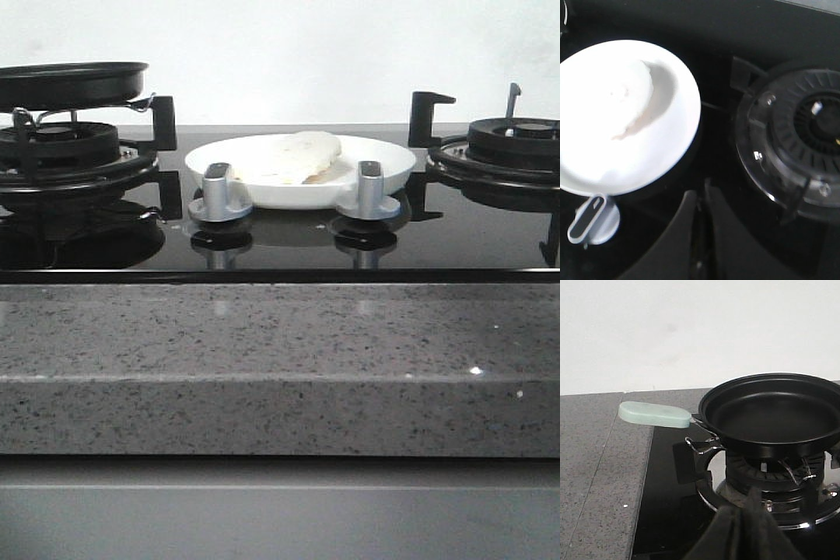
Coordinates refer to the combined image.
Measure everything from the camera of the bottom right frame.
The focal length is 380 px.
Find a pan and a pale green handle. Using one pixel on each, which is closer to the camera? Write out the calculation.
Pan: pixel (778, 417), depth ≈ 43.5 cm
Pale green handle: pixel (654, 414), depth ≈ 33.7 cm
Compare the depths: 33.7 < 43.5
Answer: pale green handle
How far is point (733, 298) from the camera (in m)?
0.585
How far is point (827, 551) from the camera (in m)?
0.344
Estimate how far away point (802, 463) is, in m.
0.373
